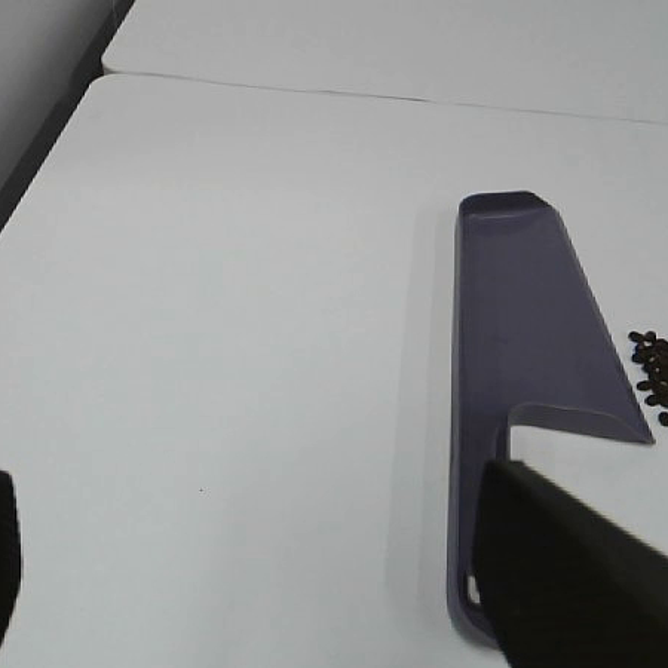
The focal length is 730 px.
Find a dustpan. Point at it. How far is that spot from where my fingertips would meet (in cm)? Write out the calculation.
Where the fingertips would meet: at (243, 516), depth ≈ 12.1 cm
Dustpan: at (521, 318), depth ≈ 52.3 cm
Ahead = object depth − fingertip depth = 52.3 − 12.1 = 40.2 cm
Right of the fingertips ≈ 19.8 cm
Down from the fingertips ≈ -3.6 cm
Total distance = √(ahead² + right² + down²) = √(40.2² + 19.8² + (-3.6)²) = 45.0 cm
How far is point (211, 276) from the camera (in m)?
0.540
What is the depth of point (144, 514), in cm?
41.8
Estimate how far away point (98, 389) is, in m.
0.473
